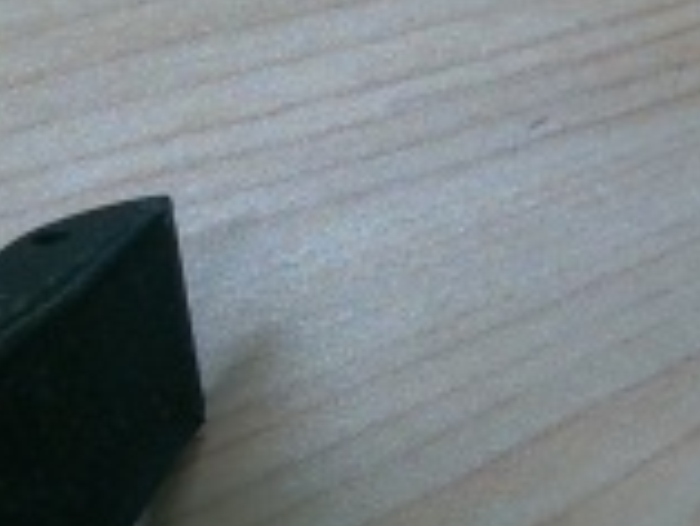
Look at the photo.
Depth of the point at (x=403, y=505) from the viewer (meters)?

Approximately 0.094 meters.

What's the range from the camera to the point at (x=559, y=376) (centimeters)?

Approximately 9.5 centimeters.

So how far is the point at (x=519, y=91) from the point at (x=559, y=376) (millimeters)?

Approximately 34 millimeters.

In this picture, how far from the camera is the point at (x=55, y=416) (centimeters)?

Approximately 7.3 centimeters.

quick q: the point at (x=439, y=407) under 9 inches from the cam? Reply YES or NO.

YES.

